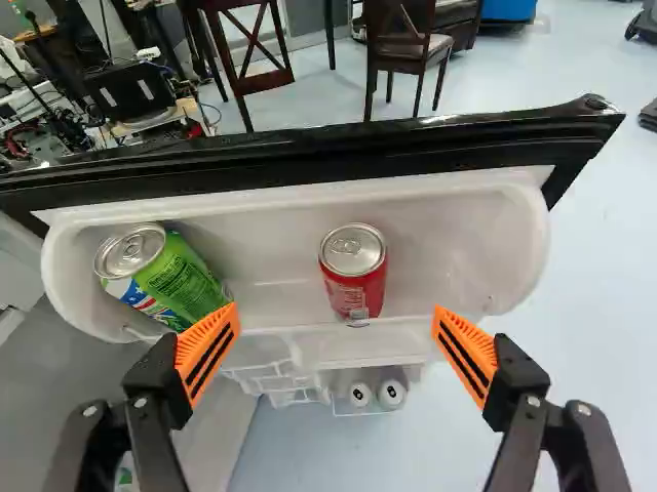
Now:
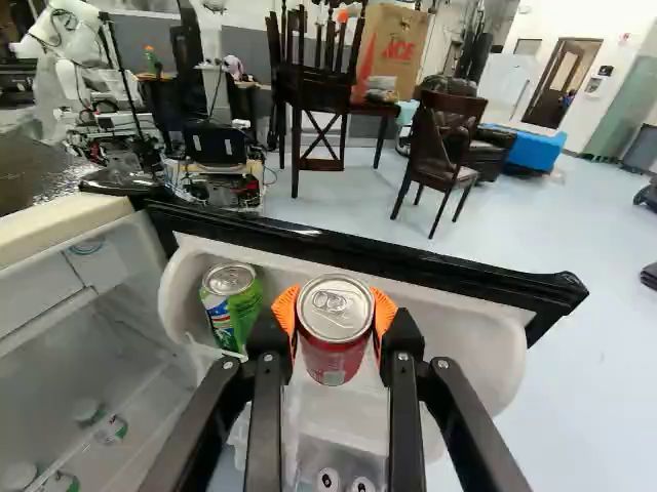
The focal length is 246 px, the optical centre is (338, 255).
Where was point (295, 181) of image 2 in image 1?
[244, 113]
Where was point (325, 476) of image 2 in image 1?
[356, 390]
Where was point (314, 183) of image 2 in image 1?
[267, 109]
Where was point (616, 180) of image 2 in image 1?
[606, 14]
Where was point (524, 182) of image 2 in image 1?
[505, 41]
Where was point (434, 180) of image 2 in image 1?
[403, 61]
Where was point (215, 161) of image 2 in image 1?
[139, 113]
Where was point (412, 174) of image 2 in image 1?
[376, 61]
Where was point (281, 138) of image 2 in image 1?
[211, 63]
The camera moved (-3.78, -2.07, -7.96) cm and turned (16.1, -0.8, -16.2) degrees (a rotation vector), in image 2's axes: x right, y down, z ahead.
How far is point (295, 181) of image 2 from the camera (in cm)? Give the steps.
Same point in image 1: (244, 113)
Lens distortion: small
Corrected for the turn = (244, 113) rotated by (-16.1, 0.8, 16.2) degrees = (288, 177)
Disparity in x = 288 − 295 = -7 px, too small to triangulate
Depth ≈ 202.5 cm
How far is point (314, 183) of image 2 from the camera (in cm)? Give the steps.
Same point in image 1: (267, 109)
Lens distortion: small
Corrected for the turn = (267, 109) rotated by (-16.1, 0.8, 16.2) degrees = (308, 179)
Disparity in x = 308 − 314 = -6 px, too small to triangulate
Depth ≈ 240.9 cm
